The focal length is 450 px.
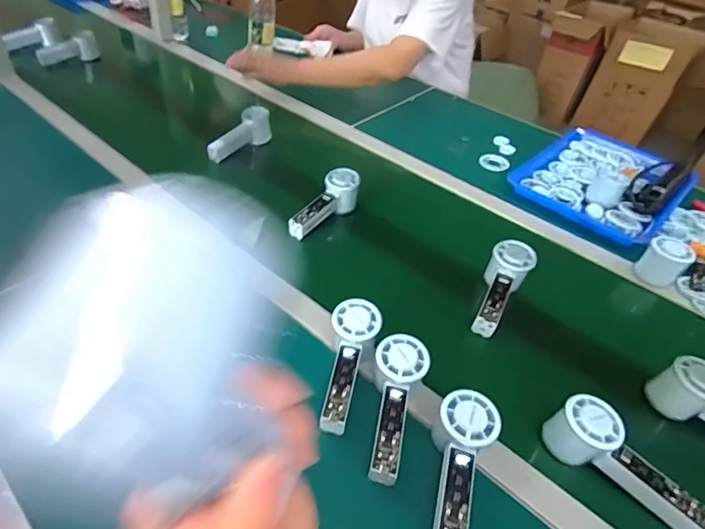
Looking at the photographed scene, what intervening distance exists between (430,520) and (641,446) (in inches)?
12.58

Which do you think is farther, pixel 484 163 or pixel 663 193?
pixel 484 163

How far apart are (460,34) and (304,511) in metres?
1.274

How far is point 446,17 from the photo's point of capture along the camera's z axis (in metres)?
1.079

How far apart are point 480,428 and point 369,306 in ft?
0.583

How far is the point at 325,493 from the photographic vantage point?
1.508 feet

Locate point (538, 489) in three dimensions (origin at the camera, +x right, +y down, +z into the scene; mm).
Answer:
(189, 232, 487)

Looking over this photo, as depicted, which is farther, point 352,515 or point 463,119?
point 463,119

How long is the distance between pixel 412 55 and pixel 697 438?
2.873ft

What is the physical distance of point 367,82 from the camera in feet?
3.530

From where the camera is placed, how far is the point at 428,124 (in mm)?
1072

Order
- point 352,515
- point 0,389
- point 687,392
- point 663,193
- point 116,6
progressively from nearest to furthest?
point 352,515 → point 687,392 → point 0,389 → point 663,193 → point 116,6

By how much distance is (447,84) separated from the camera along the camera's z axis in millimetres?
1298

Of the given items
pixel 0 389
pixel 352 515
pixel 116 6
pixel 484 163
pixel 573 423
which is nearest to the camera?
pixel 352 515

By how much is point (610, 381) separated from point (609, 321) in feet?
0.727

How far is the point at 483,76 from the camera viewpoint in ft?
7.069

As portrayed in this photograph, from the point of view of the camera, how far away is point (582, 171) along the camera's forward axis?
0.974 metres

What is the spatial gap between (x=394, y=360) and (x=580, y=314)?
49.4 cm

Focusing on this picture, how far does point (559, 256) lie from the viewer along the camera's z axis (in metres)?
0.865

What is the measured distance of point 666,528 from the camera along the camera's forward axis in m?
0.475

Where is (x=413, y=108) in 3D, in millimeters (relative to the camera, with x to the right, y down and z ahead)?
(144, -380, 1127)

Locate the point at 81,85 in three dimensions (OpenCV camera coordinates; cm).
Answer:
(-76.3, -50.4, 119.8)
